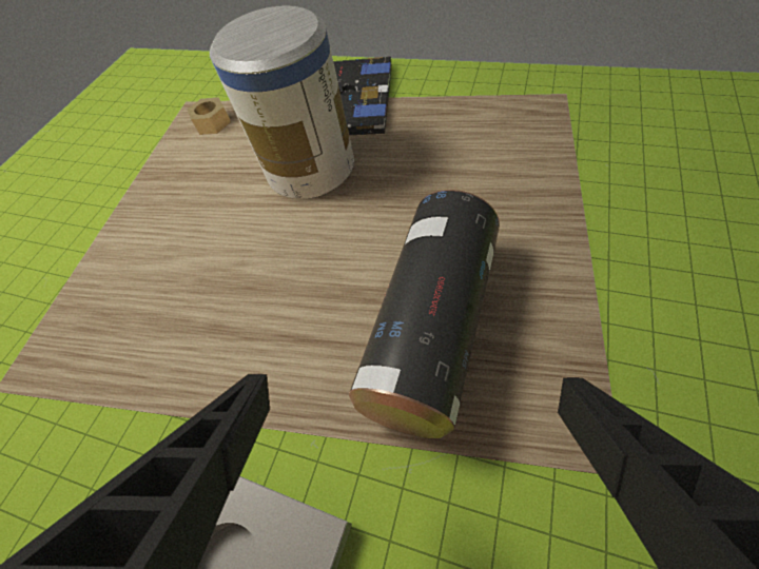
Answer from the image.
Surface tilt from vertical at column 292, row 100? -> 0°.
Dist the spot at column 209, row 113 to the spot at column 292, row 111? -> 17 centimetres.
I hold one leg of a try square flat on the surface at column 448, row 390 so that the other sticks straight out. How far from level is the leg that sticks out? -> 38°.
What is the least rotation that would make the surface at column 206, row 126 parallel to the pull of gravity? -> 0°.
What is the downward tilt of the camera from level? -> 56°.
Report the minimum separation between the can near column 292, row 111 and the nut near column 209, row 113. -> 8 centimetres.
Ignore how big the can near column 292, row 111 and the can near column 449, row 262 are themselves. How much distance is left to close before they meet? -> 8 centimetres.
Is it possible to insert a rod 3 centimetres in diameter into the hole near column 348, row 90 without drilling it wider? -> No.
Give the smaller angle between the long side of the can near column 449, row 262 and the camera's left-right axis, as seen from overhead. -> 72°.
